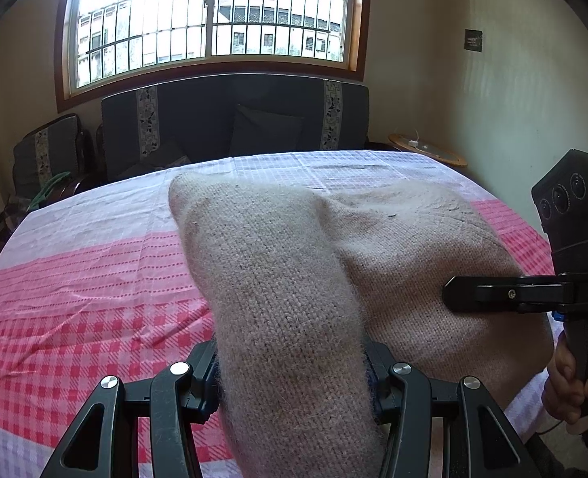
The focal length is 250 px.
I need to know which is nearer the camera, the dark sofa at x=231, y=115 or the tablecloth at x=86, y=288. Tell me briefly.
The tablecloth, by the look of it.

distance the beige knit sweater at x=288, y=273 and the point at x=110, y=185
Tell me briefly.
About 58.3 centimeters.

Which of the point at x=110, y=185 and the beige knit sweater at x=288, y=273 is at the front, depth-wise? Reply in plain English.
The beige knit sweater at x=288, y=273, by the look of it.

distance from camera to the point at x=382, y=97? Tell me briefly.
Depth: 152.2 centimeters.

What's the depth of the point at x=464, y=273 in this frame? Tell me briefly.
13.3 centimeters or so.

